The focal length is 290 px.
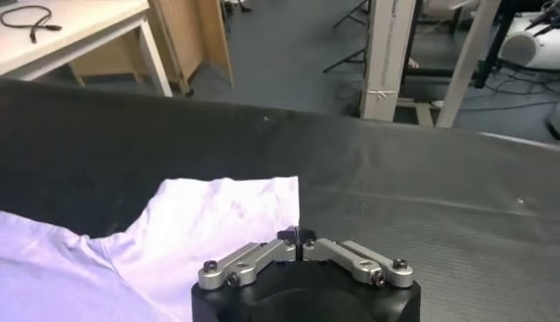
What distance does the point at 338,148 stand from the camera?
33.6 centimetres

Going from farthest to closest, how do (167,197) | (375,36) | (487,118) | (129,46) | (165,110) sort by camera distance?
(129,46) → (487,118) → (375,36) → (165,110) → (167,197)

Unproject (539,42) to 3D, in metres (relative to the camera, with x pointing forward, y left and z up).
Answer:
(1.874, -1.689, 0.810)

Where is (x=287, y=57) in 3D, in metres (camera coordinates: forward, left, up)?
(2.455, -0.048, 0.928)

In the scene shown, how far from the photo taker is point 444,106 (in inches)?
47.96

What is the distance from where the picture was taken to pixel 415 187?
11.22 inches

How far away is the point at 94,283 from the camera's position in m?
0.233

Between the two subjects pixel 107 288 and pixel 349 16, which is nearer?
pixel 107 288

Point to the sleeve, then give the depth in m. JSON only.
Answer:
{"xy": [219, 219], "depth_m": 0.268}

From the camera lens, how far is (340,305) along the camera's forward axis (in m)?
0.133

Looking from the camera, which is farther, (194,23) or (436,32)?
(436,32)

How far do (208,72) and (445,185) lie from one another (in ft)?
7.628

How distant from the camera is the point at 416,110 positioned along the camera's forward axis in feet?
5.638

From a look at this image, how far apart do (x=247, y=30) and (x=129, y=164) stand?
305.8 centimetres

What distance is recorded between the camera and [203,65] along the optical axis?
2.378m

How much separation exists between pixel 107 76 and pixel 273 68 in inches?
52.41

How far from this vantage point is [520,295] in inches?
8.13

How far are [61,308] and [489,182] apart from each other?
1.287 ft
